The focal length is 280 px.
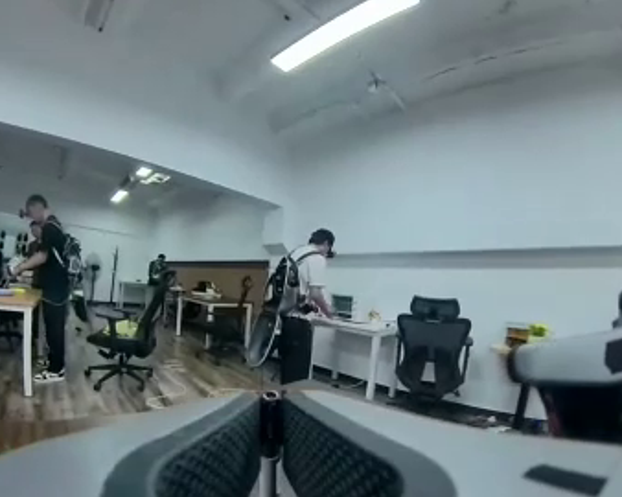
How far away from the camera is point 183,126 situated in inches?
103.46

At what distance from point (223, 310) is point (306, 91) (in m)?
3.27

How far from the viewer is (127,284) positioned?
438.1 centimetres

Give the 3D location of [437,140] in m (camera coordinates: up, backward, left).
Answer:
(1.085, -2.670, -1.308)

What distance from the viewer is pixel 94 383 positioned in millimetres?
1864

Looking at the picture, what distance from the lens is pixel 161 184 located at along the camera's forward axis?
487.3 centimetres

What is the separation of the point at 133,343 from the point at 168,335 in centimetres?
233.0

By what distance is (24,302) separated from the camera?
54.33 inches

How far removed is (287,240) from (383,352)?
1.79 metres

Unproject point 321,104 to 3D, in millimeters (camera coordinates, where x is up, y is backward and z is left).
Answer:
(1712, -3082, -157)

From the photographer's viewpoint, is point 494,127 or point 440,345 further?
point 494,127

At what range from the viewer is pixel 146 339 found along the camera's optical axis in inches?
83.27

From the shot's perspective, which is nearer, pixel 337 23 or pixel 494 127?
pixel 337 23

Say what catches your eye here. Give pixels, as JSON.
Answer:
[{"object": "slim dark pen", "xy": [269, 464]}]

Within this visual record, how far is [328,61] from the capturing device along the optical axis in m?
2.58

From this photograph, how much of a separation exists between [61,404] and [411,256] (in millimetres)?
3346

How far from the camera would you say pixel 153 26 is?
80.31 inches
